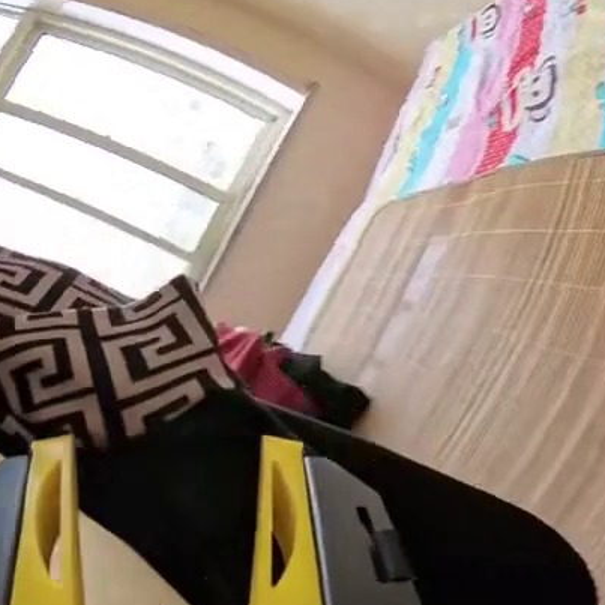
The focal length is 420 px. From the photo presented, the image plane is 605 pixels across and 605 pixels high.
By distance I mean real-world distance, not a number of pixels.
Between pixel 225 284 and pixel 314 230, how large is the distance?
1.326 feet

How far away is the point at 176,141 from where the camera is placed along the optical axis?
5.760 feet

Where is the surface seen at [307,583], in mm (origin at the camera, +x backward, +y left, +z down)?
(-68, -4, 51)

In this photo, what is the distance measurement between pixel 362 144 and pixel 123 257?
1.080 metres

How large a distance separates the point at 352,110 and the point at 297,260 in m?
0.664

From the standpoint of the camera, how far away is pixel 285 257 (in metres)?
1.675

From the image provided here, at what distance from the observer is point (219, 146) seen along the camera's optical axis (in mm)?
1812

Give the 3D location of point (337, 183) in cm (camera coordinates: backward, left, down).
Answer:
(-171.3, -14.9, -46.6)

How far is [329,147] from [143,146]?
755 millimetres

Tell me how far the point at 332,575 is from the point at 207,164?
1886 mm

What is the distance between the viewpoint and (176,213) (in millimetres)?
1758

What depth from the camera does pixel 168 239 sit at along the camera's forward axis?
1754 millimetres

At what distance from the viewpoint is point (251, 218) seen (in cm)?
164.6

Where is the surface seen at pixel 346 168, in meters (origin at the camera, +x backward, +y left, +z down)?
(-1.718, -0.189, -0.528)

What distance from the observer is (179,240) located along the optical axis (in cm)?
176.7

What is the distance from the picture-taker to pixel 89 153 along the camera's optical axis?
1.649 metres

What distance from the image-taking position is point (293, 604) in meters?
0.062

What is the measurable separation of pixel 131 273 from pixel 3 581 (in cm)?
180.6
